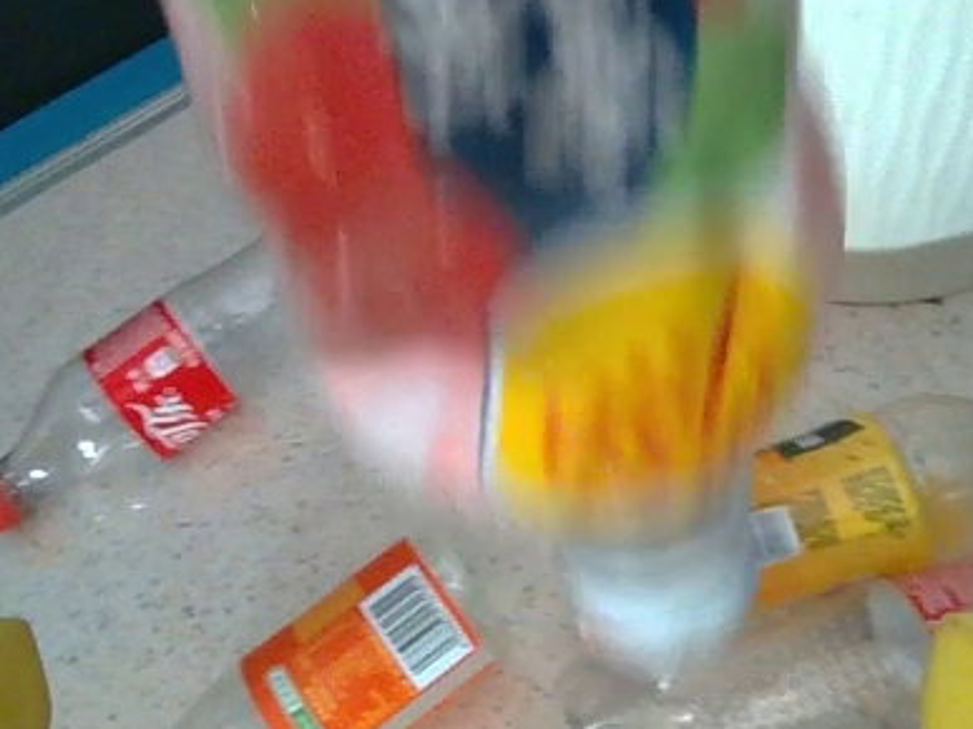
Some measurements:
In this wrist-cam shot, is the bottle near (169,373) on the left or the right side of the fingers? Left
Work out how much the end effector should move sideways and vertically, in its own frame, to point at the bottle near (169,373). 13.7 centimetres to the left; 15.3 centimetres down
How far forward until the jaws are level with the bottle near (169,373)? 31.5 centimetres
